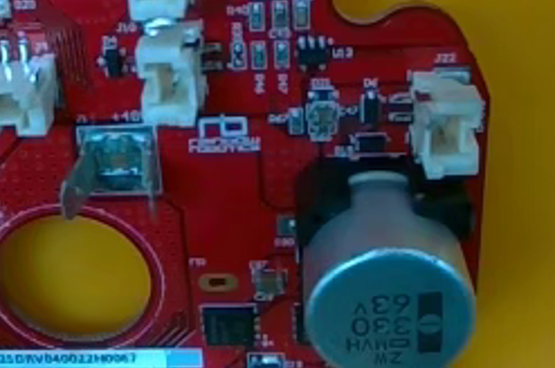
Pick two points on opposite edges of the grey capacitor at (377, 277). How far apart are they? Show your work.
True size ≈ 1.5 cm
Endpoints: (304, 277), (468, 277)
Size in pixels = 468 − 304 = 164 px
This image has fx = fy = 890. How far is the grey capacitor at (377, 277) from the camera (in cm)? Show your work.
Depth = focal length × true size / size in pixels = 890 × 1.5 / 164 = 8.1 cm
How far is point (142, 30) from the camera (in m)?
0.088
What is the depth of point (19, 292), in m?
0.106
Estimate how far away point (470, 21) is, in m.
0.098
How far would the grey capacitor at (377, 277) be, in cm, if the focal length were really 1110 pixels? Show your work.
Depth = focal length × true size / size in pixels = 1110 × 1.5 / 164 = 10.2 cm
